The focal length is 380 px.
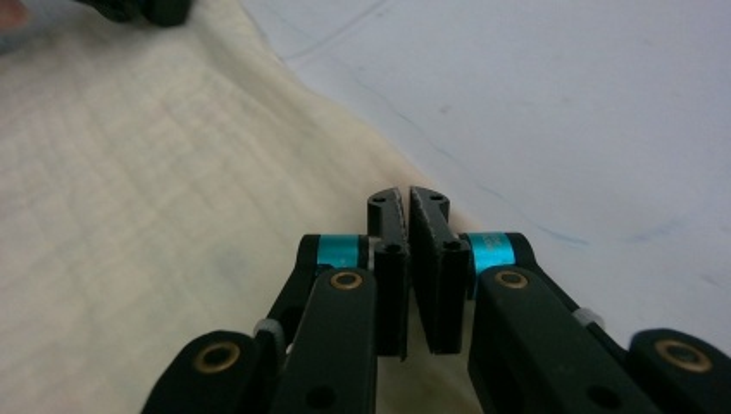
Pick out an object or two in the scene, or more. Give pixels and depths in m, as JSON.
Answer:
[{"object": "cloth", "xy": [130, 173], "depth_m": 0.141}]

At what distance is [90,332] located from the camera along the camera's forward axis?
11.7 centimetres

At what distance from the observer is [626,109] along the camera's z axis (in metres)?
0.12

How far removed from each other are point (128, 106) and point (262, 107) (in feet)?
0.20

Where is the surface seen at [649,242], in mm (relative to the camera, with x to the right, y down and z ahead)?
(78, 10, 102)

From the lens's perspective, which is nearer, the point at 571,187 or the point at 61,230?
the point at 571,187

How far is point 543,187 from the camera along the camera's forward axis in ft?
0.37

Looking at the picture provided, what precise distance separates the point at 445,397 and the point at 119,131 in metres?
0.15

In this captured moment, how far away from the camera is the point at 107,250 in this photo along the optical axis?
0.420 ft

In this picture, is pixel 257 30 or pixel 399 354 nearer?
pixel 399 354

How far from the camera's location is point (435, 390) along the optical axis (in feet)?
0.27

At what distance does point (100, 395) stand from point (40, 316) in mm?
38

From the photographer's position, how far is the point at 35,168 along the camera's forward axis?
15.0cm

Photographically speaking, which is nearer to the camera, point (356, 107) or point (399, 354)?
point (399, 354)

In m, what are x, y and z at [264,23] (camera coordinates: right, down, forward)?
(-0.044, -0.081, 0.164)

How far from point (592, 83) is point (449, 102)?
0.05m

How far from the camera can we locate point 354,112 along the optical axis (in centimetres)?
13.6

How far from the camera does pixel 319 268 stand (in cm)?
8.1
